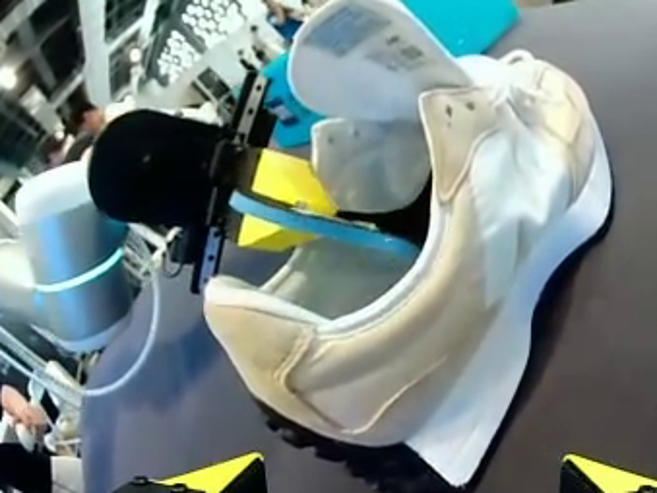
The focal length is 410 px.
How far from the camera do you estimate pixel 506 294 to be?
15.7cm

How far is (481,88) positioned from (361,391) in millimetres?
132

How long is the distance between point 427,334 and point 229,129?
17.1 centimetres

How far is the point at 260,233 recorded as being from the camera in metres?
0.18

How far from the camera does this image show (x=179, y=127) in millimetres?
229

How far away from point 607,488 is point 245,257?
0.46m

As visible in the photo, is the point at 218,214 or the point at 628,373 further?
the point at 218,214

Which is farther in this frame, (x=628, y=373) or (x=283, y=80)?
(x=283, y=80)

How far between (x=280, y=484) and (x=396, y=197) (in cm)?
18.1

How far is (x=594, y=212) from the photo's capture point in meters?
0.18

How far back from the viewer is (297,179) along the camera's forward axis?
0.18m

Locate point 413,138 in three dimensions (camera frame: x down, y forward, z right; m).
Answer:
(-0.055, 0.199, 0.041)

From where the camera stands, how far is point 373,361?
0.405ft

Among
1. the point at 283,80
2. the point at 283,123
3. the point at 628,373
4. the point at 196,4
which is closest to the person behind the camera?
the point at 628,373

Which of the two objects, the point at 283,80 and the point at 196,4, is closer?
the point at 283,80

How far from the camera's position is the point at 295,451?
22.8 centimetres

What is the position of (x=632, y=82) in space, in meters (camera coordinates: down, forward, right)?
(-0.151, 0.250, 0.237)

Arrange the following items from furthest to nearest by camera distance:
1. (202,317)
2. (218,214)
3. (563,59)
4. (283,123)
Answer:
(283,123), (202,317), (563,59), (218,214)

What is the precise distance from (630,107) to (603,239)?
5.51 inches

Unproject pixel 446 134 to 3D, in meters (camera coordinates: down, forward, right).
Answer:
(-0.042, 0.142, 0.041)

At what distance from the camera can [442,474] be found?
0.457 feet

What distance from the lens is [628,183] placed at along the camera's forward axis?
191mm

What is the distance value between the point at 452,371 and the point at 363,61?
0.13 m
